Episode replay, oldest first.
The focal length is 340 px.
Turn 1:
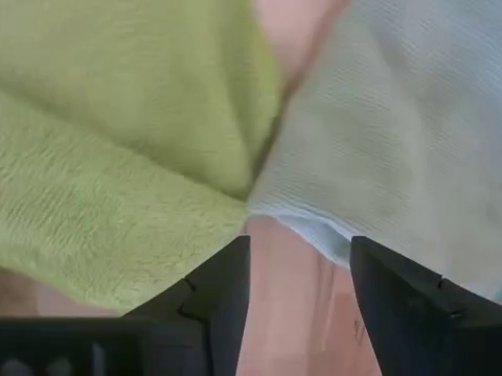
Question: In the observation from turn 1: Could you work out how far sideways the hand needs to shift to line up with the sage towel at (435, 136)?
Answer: 88 millimeters to the right

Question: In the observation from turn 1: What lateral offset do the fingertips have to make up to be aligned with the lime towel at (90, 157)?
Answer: 90 millimeters to the left

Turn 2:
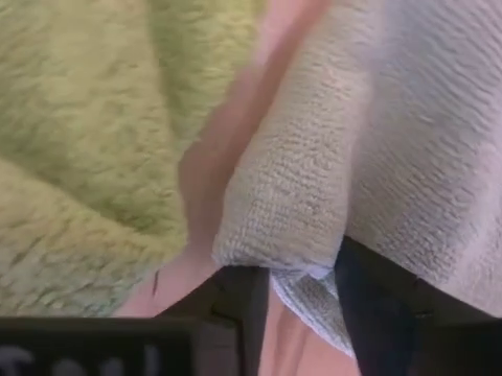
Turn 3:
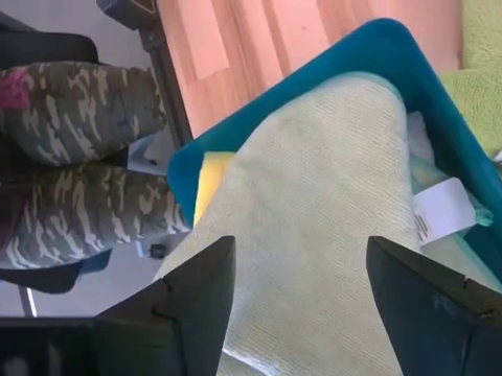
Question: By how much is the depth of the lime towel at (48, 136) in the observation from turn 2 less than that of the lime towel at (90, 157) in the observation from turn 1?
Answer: 69 millimeters

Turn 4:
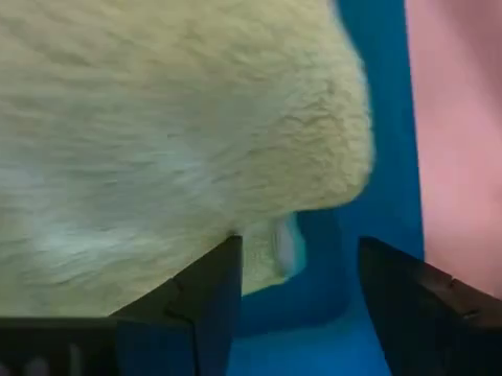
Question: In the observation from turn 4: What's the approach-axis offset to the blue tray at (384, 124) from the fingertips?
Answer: approximately 42 millimeters

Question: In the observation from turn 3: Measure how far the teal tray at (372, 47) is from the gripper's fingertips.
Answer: approximately 165 millimeters

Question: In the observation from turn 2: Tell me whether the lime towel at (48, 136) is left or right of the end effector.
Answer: left

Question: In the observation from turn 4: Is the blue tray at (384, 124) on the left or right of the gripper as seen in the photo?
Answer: right

